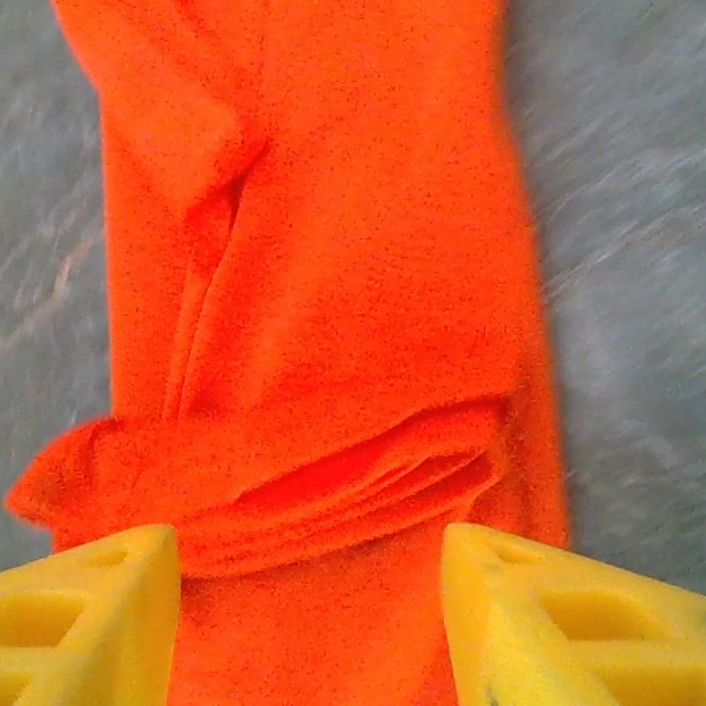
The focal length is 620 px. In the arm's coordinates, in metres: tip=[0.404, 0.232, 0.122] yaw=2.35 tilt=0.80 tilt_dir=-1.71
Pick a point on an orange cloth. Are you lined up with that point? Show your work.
Orange cloth: pixel (402, 245)
Going straight down, the gripper lands at: (451, 504)
Error right in the picture ≈ -0.019 m
Error up in the picture ≈ 0.071 m
Picture right, in the arm's axes = (cos(yaw), sin(yaw)) = (cos(2.35), sin(2.35)) = (-0.703, 0.711)
Picture up, in the arm's axes = (-sin(yaw), cos(yaw)) = (-0.711, -0.703)
Move = error right · picture right + error up · picture up = -0.019 · (-0.703, 0.711) + 0.071 · (-0.711, -0.703) = (-0.037, -0.063) m
Goal = tip + move = (0.404, 0.232) + (-0.037, -0.063) = (0.367, 0.169) m
Distance to move = √((-0.037)² + (-0.063)²) = 0.073 m
Lined up (within 0.02 m)? 0.073 ≥ 0.02, so no
